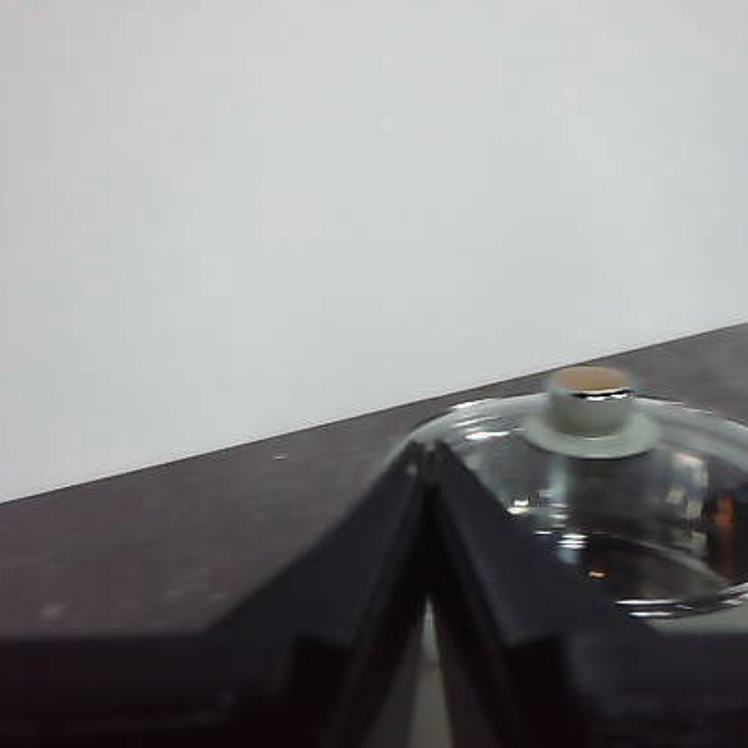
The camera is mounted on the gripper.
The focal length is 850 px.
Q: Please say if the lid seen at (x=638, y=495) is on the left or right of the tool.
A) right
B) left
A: A) right
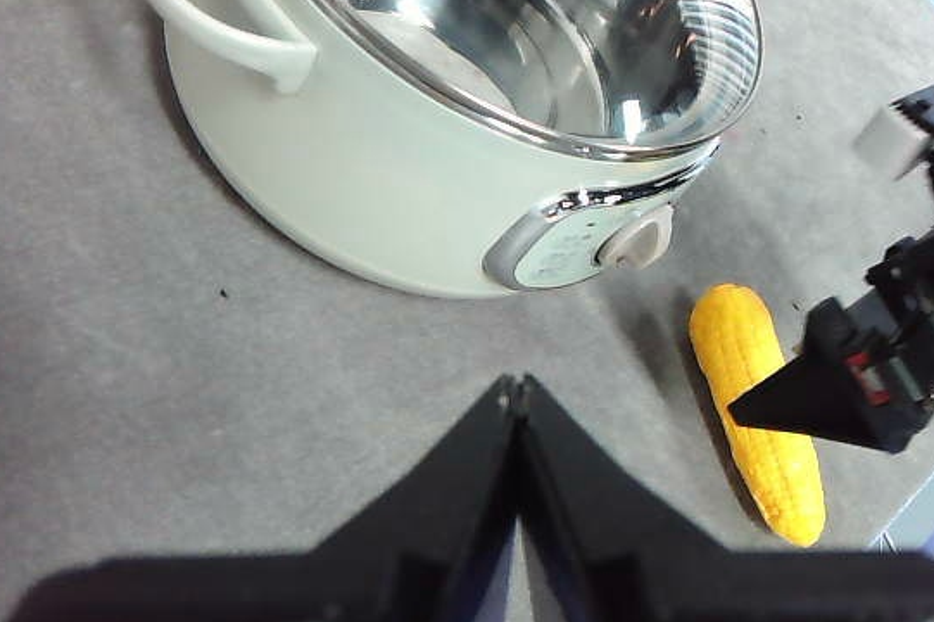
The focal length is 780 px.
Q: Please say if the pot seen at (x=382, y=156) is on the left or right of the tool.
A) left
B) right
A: A) left
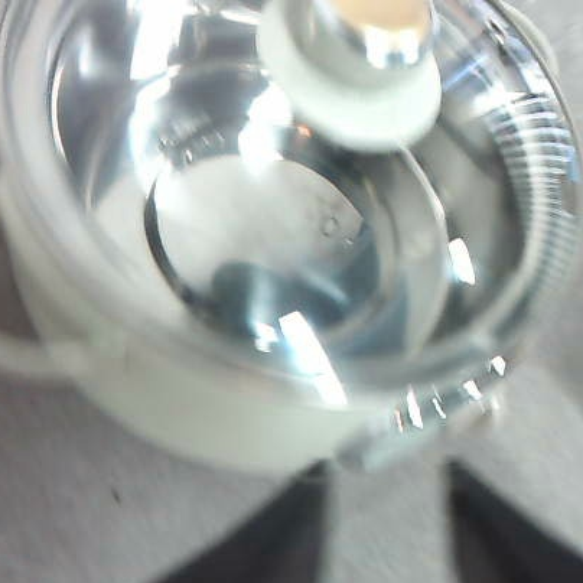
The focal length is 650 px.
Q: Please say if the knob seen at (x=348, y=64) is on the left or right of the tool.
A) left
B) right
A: A) left
